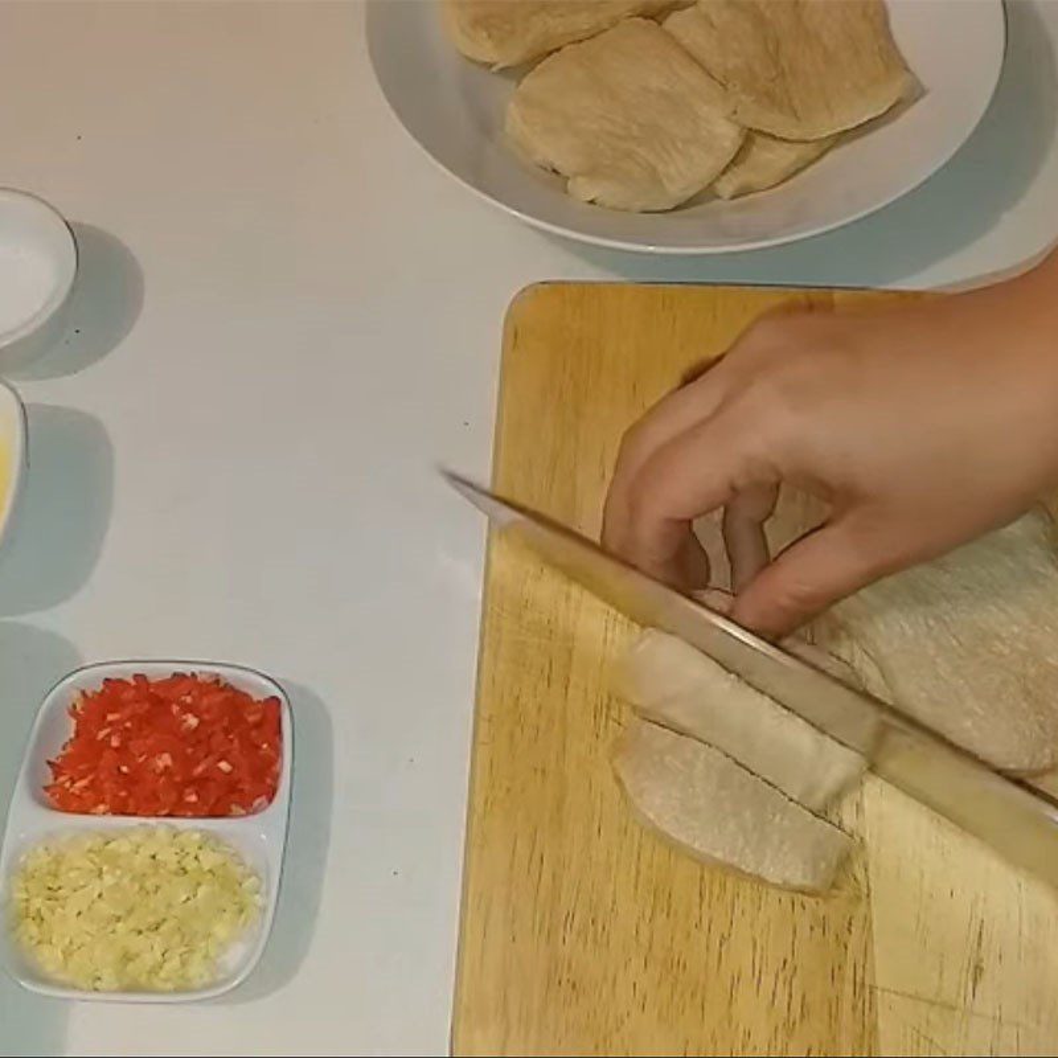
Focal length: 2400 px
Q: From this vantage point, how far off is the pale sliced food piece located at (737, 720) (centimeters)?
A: 70.5 centimeters
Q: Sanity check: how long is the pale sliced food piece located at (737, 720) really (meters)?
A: 0.077 meters
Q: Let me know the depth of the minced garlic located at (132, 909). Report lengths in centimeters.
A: 67.3 centimeters
